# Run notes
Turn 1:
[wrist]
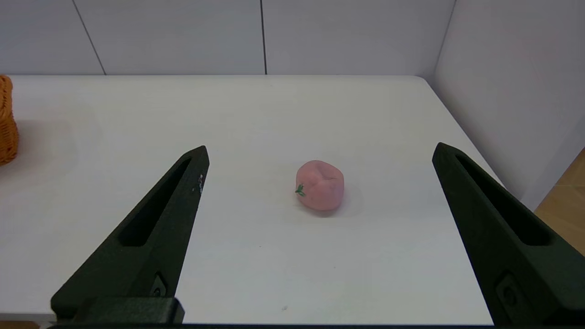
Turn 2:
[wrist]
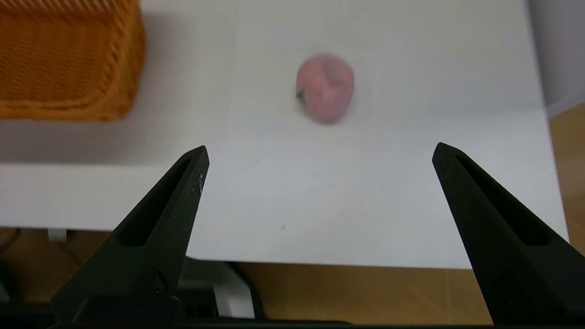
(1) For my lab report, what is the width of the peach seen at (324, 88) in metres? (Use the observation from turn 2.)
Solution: approx. 0.057 meters
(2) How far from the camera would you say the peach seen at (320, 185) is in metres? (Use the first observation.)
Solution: approx. 0.308 meters
